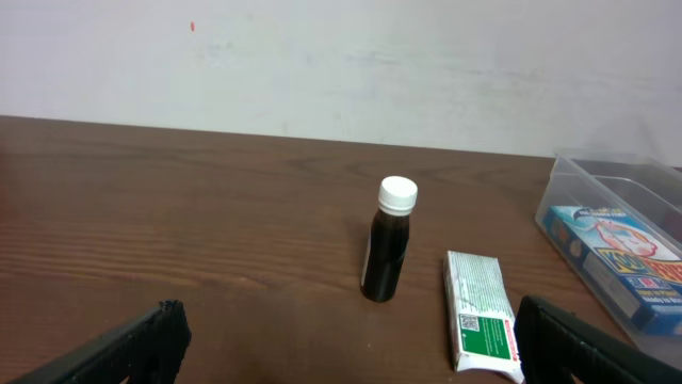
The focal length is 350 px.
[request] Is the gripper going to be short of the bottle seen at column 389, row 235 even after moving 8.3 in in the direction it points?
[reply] no
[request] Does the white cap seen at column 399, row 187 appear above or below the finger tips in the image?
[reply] above
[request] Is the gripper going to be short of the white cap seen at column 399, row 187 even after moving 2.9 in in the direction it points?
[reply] yes
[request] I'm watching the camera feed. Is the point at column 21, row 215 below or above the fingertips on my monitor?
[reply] above
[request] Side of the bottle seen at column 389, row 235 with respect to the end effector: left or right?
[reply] right
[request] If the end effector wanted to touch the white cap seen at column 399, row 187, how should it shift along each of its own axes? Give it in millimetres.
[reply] 43 mm right; 43 mm down; 175 mm forward
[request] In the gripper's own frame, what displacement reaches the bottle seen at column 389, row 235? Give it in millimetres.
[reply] 37 mm right; 82 mm down; 167 mm forward
